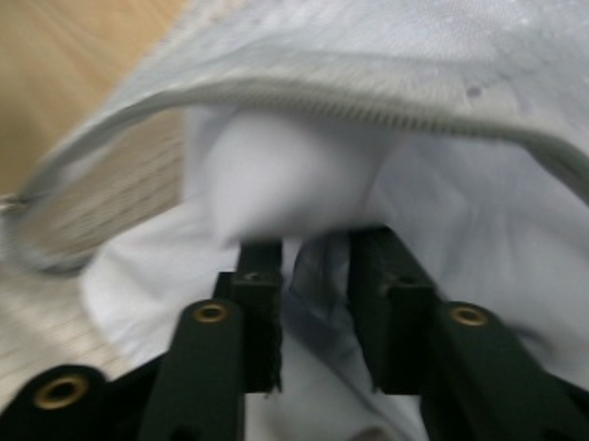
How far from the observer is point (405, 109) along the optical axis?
0.269ft

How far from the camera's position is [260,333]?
0.074 m

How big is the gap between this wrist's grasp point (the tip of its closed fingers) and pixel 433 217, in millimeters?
65

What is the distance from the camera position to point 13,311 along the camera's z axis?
0.129m

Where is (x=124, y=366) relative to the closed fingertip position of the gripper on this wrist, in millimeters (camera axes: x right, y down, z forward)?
(-53, 36, 1)

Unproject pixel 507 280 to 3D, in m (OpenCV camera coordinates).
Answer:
(0.073, 0.020, 0.140)

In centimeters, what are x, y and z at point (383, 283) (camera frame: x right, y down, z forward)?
(1.7, 1.2, 7.7)

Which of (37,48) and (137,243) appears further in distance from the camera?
(37,48)

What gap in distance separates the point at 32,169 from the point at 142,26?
0.325 feet

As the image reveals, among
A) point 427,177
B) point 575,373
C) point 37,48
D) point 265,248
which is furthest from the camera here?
point 37,48

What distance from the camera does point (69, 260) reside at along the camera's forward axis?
0.147m

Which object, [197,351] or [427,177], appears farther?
[427,177]

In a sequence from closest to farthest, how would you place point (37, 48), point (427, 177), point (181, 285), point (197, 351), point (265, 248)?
point (197, 351) < point (265, 248) < point (181, 285) < point (427, 177) < point (37, 48)

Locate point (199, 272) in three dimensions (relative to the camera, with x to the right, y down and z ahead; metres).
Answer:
(-0.034, 0.019, 0.141)

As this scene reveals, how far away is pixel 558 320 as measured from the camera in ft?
0.421

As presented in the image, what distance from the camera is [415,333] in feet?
0.243

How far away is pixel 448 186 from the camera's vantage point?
161 mm

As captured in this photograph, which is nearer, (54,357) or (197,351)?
(197,351)

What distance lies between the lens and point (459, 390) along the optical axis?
5.8 cm

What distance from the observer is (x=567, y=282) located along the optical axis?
0.138 m

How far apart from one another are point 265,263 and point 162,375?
3.3 centimetres

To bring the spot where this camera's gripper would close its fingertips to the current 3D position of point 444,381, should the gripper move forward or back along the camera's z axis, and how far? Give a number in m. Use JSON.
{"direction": "back", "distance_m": 0.048}

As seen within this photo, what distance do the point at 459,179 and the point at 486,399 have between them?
12.4 centimetres

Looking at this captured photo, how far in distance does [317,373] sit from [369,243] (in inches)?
1.58

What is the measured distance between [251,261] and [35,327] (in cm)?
8.9

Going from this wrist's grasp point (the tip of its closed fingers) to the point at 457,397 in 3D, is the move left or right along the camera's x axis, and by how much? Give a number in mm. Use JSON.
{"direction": "right", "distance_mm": 20}

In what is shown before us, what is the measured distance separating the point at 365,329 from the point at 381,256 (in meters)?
0.016
